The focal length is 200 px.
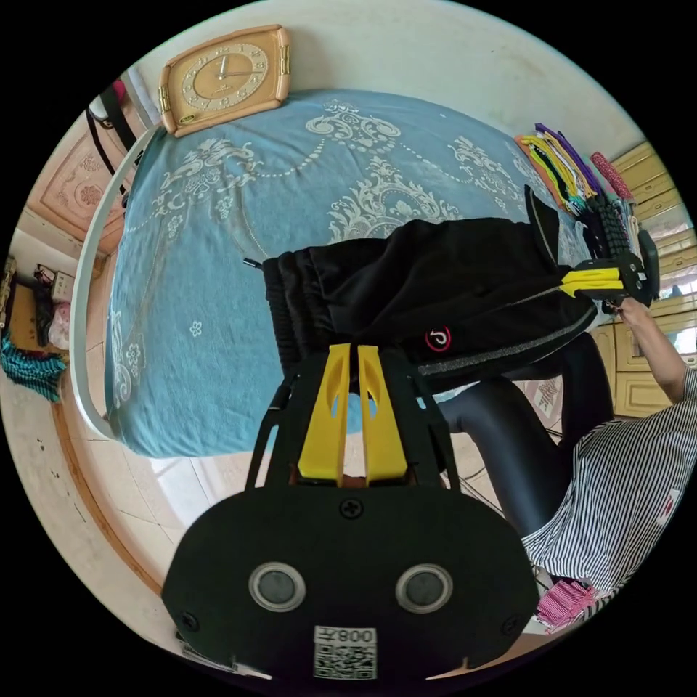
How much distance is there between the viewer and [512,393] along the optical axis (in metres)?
0.371

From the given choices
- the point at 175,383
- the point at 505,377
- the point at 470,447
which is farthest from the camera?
the point at 470,447

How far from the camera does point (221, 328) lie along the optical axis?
13.01 inches

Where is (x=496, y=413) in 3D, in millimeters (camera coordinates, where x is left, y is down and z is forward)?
(-322, 132, 369)

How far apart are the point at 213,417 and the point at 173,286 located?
11.22 inches

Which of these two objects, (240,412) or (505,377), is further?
(505,377)

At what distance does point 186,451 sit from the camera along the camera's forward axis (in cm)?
31.6

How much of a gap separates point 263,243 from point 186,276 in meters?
0.179

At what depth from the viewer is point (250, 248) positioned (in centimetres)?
34.4

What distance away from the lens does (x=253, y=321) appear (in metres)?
0.341

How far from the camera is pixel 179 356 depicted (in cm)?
31.3

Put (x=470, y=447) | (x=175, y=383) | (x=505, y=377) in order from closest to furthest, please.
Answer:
(x=175, y=383)
(x=505, y=377)
(x=470, y=447)

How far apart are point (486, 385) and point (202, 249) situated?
0.694 m

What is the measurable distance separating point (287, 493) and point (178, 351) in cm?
41.5

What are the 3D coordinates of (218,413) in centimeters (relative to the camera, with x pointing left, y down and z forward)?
(24.6, 11.2, 32.2)

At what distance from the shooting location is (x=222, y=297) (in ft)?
1.093

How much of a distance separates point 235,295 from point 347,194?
0.327 metres

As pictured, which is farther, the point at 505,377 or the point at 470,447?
the point at 470,447

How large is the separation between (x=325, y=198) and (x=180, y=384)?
1.602 feet

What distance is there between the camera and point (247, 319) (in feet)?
1.112

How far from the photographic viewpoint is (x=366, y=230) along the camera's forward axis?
376 millimetres

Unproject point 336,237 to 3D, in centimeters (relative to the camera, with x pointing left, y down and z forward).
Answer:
(2.9, -23.0, 36.5)
